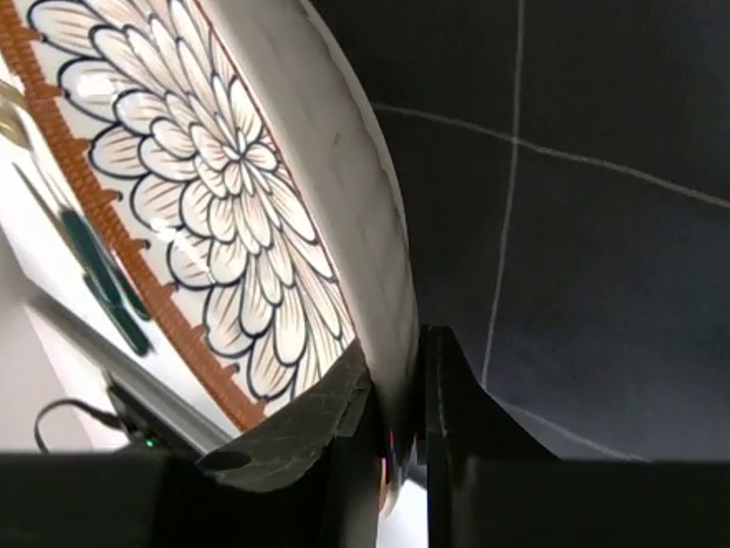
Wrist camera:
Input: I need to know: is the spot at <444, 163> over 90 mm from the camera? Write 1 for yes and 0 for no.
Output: 1
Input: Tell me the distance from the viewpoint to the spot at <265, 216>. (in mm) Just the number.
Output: 211
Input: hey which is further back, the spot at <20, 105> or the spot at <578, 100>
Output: spot at <20, 105>
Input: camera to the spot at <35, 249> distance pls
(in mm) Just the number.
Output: 645
